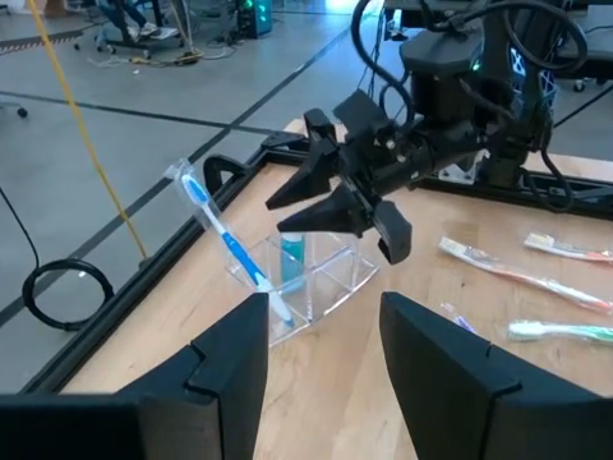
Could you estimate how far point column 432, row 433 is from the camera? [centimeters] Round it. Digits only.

8

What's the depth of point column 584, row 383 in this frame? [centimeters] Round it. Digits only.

38

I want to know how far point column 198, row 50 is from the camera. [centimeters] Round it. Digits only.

427

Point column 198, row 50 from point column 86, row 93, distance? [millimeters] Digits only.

1340

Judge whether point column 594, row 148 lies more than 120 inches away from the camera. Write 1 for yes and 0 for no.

0

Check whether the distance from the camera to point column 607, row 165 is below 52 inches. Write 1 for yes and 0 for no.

1

